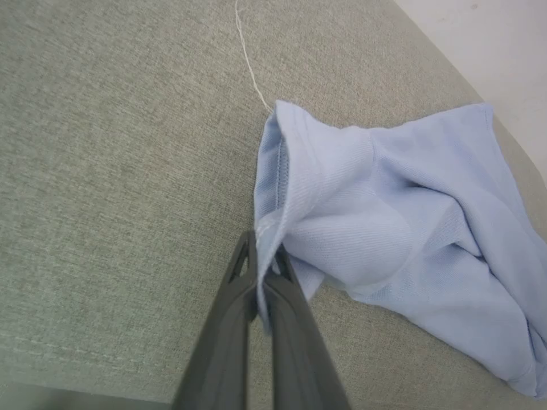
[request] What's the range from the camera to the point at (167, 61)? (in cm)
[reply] 15.1 centimeters
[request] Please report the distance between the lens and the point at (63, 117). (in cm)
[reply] 12.5 centimeters
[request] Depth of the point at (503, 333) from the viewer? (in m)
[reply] 0.266 meters
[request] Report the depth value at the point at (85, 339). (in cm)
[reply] 13.0 centimeters
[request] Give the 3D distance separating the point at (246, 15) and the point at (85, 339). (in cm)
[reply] 21.1 centimeters
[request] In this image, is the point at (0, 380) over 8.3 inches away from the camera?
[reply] No
